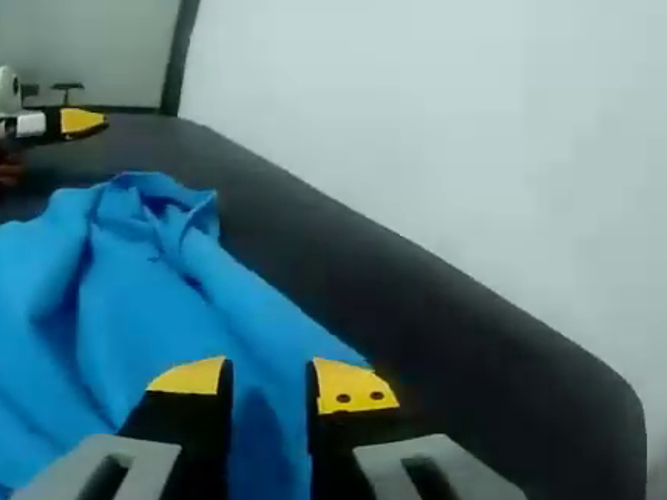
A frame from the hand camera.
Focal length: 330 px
[INFO] deeper object, the dark tabletop near (431,304) vs the blue cloth near (14,318): the dark tabletop
[INFO] the point at (172,243) compared to the point at (138,74), nearer: the point at (172,243)
[INFO] the point at (396,20) depth (from camera): 38.8 centimetres
